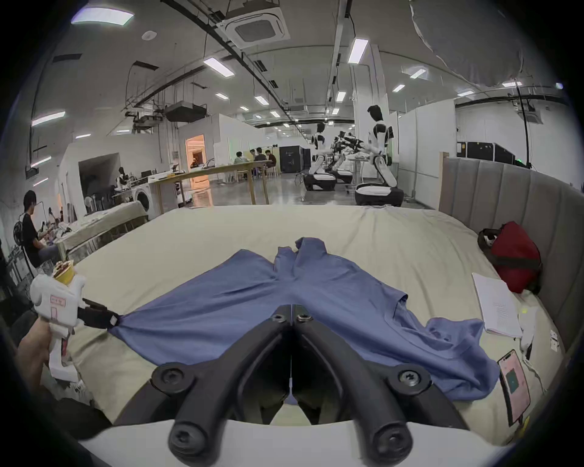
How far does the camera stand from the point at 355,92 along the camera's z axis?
13.920 ft

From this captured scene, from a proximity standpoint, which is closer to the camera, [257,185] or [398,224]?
[398,224]

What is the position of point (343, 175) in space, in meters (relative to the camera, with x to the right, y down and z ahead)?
(1.394, -1.590, 4.380)

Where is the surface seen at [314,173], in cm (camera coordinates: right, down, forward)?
(51.4, -136.8, 371.3)

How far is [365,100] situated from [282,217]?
591.9cm

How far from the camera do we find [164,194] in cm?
223.5

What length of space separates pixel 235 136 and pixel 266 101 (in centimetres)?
212.1

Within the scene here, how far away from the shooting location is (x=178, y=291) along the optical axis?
34.3cm

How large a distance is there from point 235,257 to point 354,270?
1.066 feet

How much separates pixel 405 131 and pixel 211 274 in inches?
156.94

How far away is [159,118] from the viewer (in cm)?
472.5

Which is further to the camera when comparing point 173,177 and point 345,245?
point 173,177

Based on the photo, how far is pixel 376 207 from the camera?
3.020 ft

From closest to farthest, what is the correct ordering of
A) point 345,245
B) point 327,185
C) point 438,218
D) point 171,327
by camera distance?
point 171,327, point 345,245, point 438,218, point 327,185

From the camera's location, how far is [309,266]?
1.382 ft

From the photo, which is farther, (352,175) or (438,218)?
(352,175)

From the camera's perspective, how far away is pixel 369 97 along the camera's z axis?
4076 mm

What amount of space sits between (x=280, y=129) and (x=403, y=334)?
886.7 cm

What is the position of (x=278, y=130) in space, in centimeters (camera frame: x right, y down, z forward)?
(-64.7, -499.5, 738.1)

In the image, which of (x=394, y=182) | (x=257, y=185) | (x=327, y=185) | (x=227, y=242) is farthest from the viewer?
(x=257, y=185)

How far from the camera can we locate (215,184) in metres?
6.544

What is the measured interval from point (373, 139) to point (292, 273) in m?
2.386

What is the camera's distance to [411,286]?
32.8 centimetres
